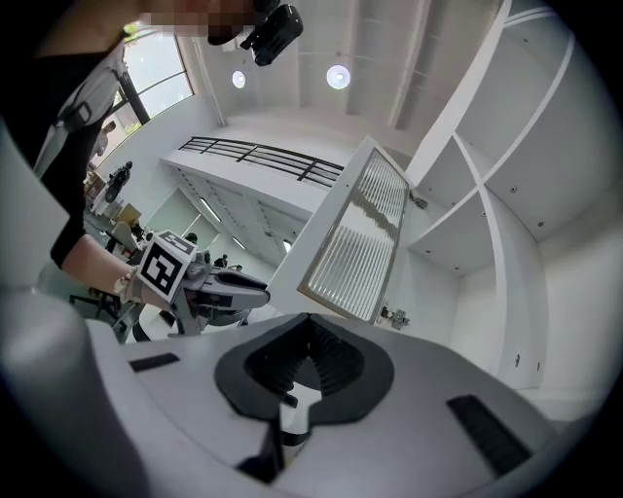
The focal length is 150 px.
Prompt: Which is at less depth: the spot at (x=293, y=169) or the spot at (x=401, y=253)?
Options: the spot at (x=293, y=169) | the spot at (x=401, y=253)
Response: the spot at (x=401, y=253)

Prompt: I need the actual distance from the spot at (x=401, y=253) to the spot at (x=279, y=124), not the on-screen one.
Options: 680 centimetres | 437 centimetres
Response: 437 centimetres

Prompt: Compute the depth of the spot at (x=254, y=217) in camera coordinates.
Options: 98 centimetres | 315 centimetres | 176 centimetres
Response: 315 centimetres

